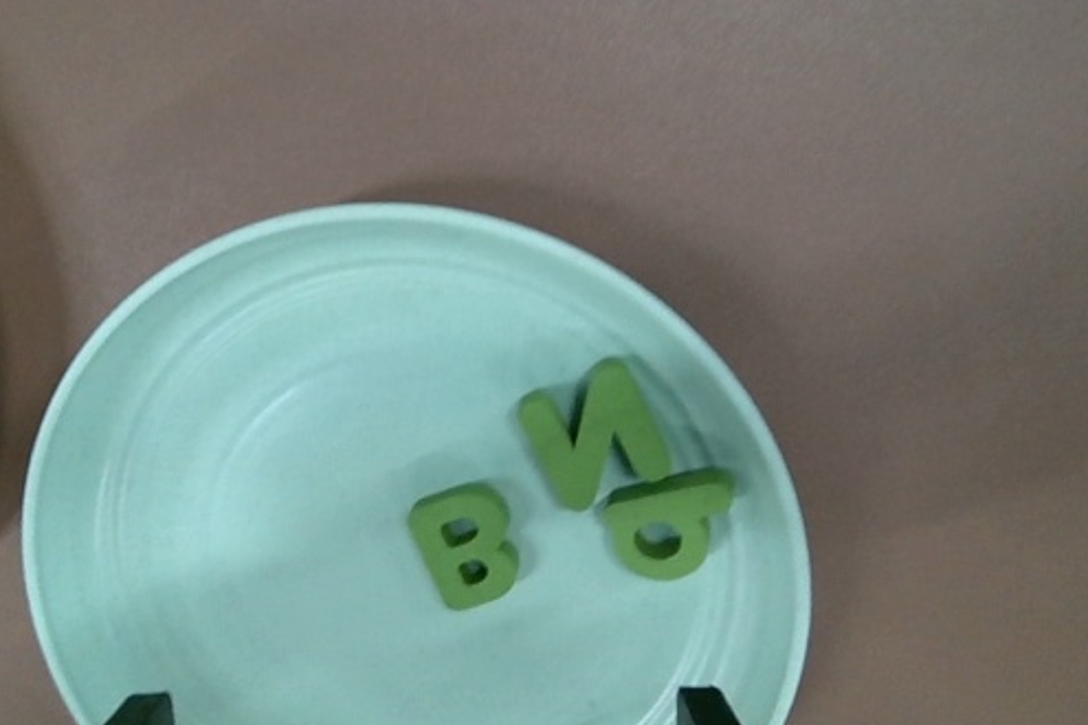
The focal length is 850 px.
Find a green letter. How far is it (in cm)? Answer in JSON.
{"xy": [462, 521], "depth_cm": 22.6}
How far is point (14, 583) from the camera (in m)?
0.257
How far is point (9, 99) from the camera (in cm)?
21.8
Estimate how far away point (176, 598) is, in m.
0.243
